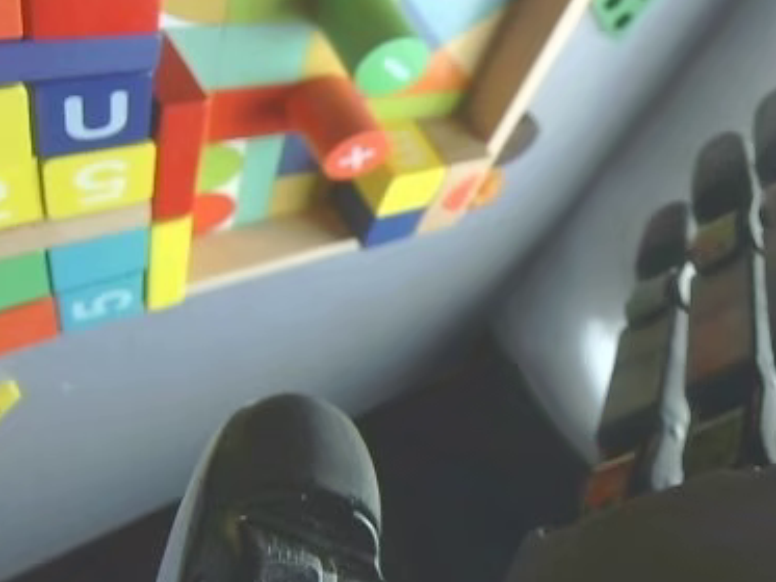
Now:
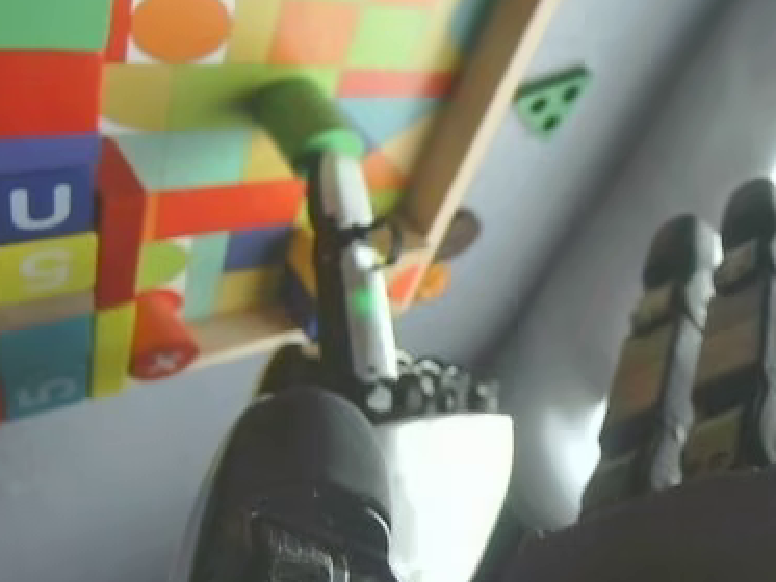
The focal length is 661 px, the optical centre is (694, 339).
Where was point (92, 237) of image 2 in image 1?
[150, 147]
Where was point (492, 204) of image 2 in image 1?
[553, 107]
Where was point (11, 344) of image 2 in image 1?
[68, 258]
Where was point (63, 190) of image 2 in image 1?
[120, 97]
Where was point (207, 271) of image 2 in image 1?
[261, 174]
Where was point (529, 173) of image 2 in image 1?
[593, 75]
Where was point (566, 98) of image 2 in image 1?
out of view
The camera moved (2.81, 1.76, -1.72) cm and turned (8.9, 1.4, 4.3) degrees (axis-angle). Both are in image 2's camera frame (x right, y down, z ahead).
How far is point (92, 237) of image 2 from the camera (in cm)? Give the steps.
In image 1: (150, 147)
Lens distortion: too large to triangulate
Depth ≈ 19.5 cm
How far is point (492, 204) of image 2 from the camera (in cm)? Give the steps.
In image 1: (553, 107)
Lens distortion: small
With the camera's turn undone = (553, 107) rotated by (-8.9, -1.4, -4.3) degrees = (529, 227)
Disparity in x = 529 − 492 = 37 px
Pixels from centre = 529 − 694 = -165 px
Depth = (focal length × move right − pixels from centre × move ahead) / disparity = (661 × 2.81 − (-165) × (-1.72)) / 37 = (1857.41 − 283.8) / 37 = 1573.61 / 37 = 42.5 cm
